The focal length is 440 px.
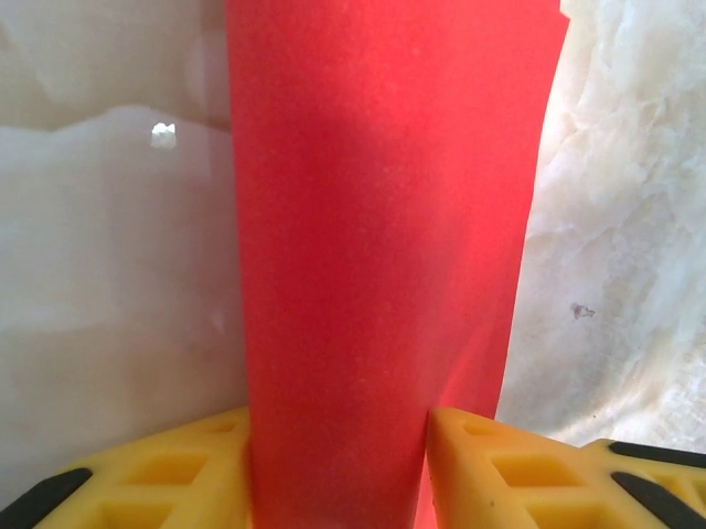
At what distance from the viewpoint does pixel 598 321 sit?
6.49 inches

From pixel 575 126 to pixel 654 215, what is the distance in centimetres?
7.2

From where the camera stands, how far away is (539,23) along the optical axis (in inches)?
3.81

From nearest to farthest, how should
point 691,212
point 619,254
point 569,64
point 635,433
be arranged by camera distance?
point 569,64
point 619,254
point 691,212
point 635,433

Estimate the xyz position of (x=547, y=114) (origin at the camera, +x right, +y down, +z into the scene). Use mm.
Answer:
(52, -40, 111)

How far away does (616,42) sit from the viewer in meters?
0.12

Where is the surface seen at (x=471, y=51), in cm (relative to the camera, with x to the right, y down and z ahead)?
(2.5, -4.3, 8.6)

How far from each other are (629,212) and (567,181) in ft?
0.14

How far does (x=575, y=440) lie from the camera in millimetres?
191

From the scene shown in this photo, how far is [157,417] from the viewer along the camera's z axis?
8.0 centimetres

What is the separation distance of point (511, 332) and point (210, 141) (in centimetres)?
10.6

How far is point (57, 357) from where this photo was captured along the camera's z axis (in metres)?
0.07

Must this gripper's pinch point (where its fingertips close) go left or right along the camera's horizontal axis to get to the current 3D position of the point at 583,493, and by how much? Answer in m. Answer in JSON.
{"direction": "right", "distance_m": 0.031}

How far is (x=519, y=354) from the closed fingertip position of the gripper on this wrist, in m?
0.07

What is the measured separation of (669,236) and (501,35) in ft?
0.45

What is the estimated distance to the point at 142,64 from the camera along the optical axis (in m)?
0.06

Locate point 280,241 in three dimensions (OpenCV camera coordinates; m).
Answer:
(-0.010, -0.004, 0.064)

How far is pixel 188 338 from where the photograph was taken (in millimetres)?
78

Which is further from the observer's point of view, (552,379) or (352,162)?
(552,379)

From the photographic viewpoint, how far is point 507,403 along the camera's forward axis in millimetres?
148

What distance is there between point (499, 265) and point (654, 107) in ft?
0.26

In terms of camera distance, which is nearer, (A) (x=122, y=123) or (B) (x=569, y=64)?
(A) (x=122, y=123)

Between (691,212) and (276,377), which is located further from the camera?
(691,212)

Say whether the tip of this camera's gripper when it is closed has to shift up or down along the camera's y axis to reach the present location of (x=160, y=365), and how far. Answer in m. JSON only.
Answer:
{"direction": "up", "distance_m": 0.017}

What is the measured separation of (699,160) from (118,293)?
20.6cm

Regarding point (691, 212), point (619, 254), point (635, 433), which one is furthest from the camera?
point (635, 433)

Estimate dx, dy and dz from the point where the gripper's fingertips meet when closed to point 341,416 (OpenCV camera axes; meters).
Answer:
(-0.002, -0.010, -0.022)
